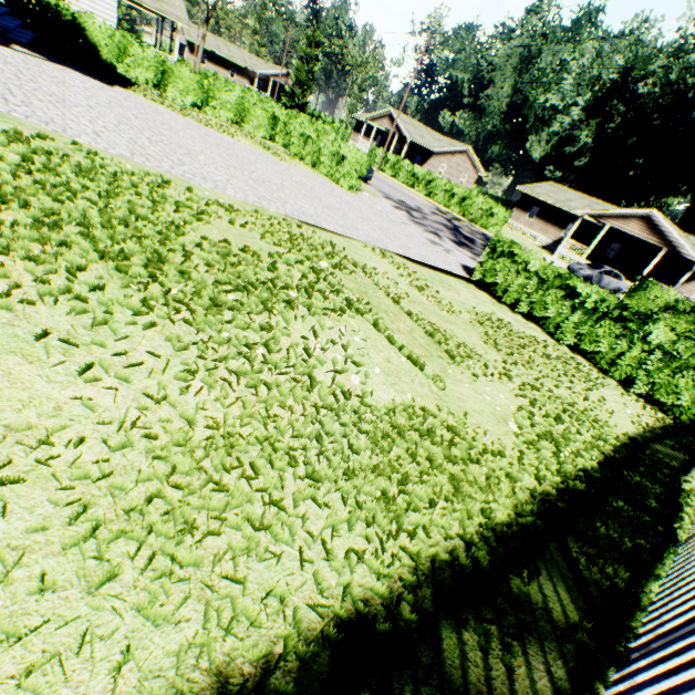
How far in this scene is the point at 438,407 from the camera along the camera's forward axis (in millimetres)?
3879

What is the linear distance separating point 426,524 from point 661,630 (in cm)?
158

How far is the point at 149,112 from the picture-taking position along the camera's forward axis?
36.7 feet

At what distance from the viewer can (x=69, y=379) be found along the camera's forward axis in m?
1.99

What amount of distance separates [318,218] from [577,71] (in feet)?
207

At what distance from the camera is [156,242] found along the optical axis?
11.0 ft

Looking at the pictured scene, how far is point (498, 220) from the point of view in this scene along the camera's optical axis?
3028 centimetres

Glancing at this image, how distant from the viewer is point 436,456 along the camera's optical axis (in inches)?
122

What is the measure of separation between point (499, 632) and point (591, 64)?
68.0 m

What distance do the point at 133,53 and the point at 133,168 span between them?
66.6 feet

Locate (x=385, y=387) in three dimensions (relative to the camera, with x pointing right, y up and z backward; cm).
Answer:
(39, -41, -358)

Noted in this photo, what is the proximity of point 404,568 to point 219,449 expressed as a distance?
51.7 inches

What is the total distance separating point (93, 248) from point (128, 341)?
37.0 inches

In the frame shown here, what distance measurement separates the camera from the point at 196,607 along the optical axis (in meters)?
1.52

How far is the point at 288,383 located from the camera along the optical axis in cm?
286

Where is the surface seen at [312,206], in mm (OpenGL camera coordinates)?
(-1029, 4195, -10542)

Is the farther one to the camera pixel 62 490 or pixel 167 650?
pixel 62 490

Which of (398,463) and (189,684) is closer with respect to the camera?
(189,684)

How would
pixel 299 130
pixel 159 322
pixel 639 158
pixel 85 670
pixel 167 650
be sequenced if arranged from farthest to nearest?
1. pixel 639 158
2. pixel 299 130
3. pixel 159 322
4. pixel 167 650
5. pixel 85 670

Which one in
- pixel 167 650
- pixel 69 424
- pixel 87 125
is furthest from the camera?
pixel 87 125

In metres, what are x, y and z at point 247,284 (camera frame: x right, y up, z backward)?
(-0.94, 0.59, -3.35)

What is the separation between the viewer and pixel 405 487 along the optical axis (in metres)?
2.52

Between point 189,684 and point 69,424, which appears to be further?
point 69,424
